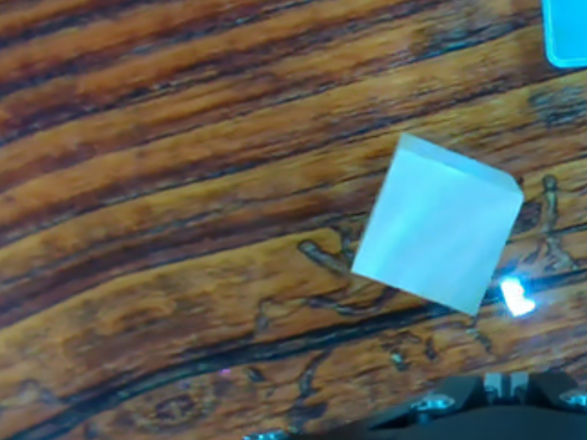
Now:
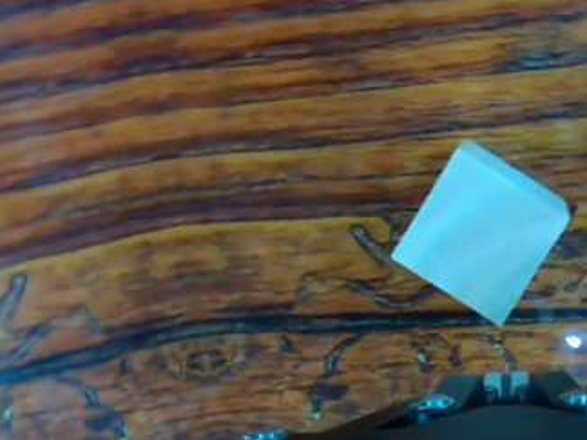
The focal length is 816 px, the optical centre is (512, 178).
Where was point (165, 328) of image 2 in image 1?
[125, 384]
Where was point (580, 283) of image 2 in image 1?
[540, 252]
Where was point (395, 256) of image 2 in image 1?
[355, 269]
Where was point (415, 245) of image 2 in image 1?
[374, 255]
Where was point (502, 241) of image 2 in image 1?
[461, 231]
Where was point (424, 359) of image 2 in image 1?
[400, 358]
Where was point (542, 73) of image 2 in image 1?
[465, 52]
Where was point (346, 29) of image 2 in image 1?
[253, 42]
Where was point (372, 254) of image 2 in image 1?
[326, 266]
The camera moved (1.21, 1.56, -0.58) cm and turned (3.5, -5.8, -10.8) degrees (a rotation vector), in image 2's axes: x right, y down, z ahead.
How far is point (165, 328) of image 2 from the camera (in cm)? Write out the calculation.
In image 1: (125, 384)
Lens distortion: small
With the camera's turn undone = (125, 384) rotated by (-3.5, 5.8, 10.8) degrees = (182, 360)
Disparity in y = 360 - 328 = 32 px
Pixels from centre = 360 - 178 = 182 px
Depth = (focal length · move down - pixels from centre · move ahead) / disparity = (816 · 1.56 - 182 · (-0.58)) / 32 = (1272.96 - (-105.56)) / 32 = 1378.52 / 32 = 43.1 cm
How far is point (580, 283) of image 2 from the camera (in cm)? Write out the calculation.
In image 1: (540, 252)
Lens distortion: small
With the camera's turn undone = (540, 252) rotated by (-3.5, 5.8, 10.8) degrees = (604, 315)
Disparity in y = 315 - 283 = 32 px
Pixels from centre = 315 - 178 = 137 px
Depth = (focal length · move down - pixels from centre · move ahead) / disparity = (816 · 1.56 - 137 · (-0.58)) / 32 = (1272.96 - (-79.46)) / 32 = 1352.42 / 32 = 42.3 cm
